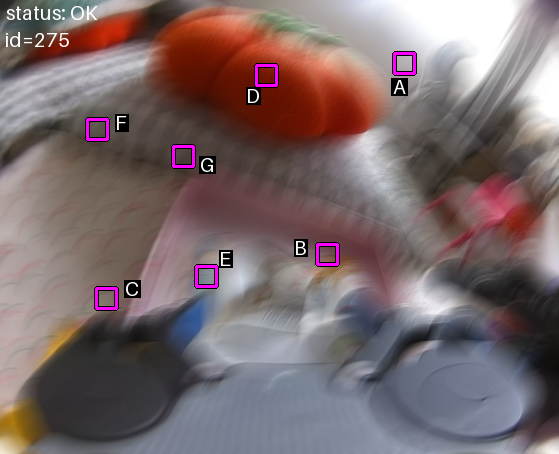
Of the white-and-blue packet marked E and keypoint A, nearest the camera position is the white-and-blue packet marked E.
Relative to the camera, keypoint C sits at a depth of 18 centimetres.
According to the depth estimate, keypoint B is 33 centimetres from the camera.
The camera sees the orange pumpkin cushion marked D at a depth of 24 centimetres.
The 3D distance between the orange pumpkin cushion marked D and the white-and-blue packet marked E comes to 21 centimetres.
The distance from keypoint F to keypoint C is 22 centimetres.
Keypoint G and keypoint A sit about 213 centimetres from each other.
